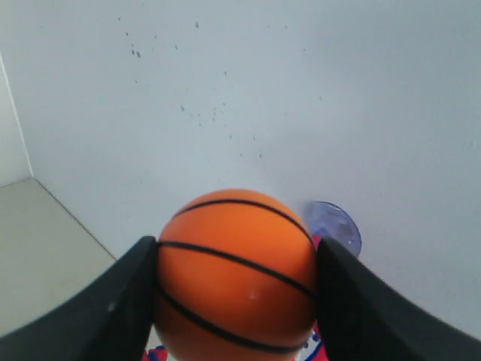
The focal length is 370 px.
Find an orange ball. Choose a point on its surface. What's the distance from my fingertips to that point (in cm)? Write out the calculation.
Where the fingertips would meet: at (237, 263), depth ~ 12.0 cm
Orange ball: at (236, 287), depth ~ 9.3 cm
Ahead = object depth - fingertip depth = 9.3 - 12.0 = -2.7 cm
Right of the fingertips ~ 0.0 cm
Down from the fingertips ~ -0.1 cm
Total distance = sqrt(ahead**2 + right**2 + down**2) = sqrt((-2.7)**2 + 0.0**2 + (-0.1)**2) = 2.7 cm
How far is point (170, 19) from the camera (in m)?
0.28
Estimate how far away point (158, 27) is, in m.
0.29
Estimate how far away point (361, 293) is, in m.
0.08
